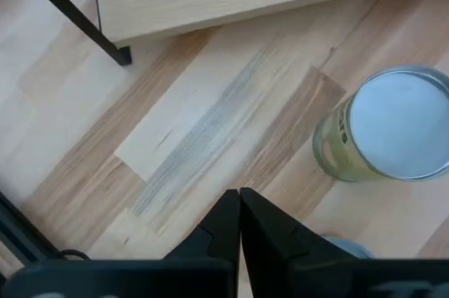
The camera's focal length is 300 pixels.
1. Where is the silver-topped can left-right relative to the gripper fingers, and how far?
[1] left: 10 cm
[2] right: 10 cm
[2]
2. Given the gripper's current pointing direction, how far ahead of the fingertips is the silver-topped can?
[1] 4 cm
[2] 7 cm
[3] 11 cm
[2]
